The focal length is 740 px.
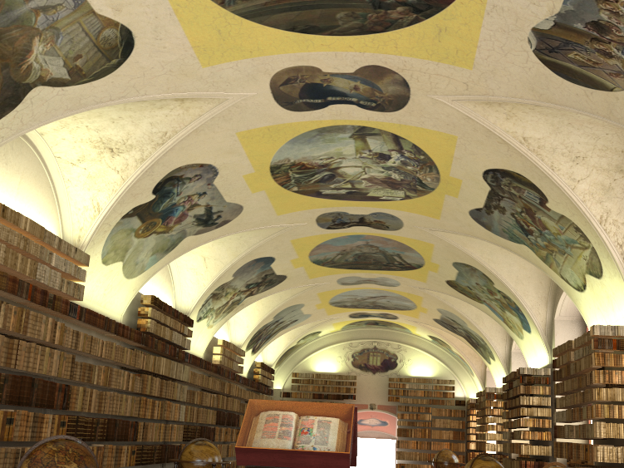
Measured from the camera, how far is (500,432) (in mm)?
29870

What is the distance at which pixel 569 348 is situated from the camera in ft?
49.4

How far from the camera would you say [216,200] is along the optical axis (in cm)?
1715

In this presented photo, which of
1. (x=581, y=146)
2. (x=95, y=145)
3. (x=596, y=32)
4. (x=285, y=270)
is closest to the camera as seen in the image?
(x=596, y=32)

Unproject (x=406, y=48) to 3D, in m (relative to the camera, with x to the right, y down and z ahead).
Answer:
(1.45, -2.82, 11.35)

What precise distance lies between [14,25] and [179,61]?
8.78 feet

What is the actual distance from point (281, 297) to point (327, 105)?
1598cm

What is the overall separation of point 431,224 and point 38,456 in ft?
42.6

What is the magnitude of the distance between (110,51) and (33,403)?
19.6 ft

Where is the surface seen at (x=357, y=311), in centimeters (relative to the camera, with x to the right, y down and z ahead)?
(215, 363, 3446)

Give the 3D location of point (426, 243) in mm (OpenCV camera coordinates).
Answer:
(3342, 268, 21395)

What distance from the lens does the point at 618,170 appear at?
42.5 feet

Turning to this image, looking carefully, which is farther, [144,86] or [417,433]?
[417,433]

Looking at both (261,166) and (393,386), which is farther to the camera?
(393,386)

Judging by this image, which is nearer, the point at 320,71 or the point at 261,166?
the point at 320,71

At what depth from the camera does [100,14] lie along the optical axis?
9.98 m

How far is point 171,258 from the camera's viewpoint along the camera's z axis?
61.0ft

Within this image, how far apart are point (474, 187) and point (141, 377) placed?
29.8 feet

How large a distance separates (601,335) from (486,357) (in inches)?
728

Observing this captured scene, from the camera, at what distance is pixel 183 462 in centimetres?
1484

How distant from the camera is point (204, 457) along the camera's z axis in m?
14.8

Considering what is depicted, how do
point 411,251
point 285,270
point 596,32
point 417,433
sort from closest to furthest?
point 596,32 → point 411,251 → point 285,270 → point 417,433

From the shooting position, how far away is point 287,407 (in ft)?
27.7
